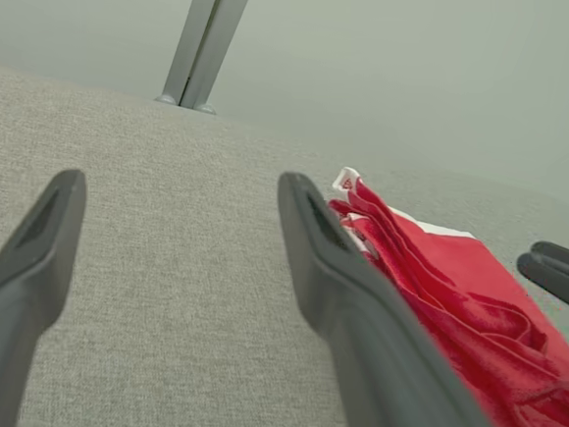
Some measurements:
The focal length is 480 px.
range to the surface at (x=426, y=120) (meters) = 0.91
depth reading for the surface at (x=491, y=318) (meters) = 0.28
garment pixel = (x=482, y=315)
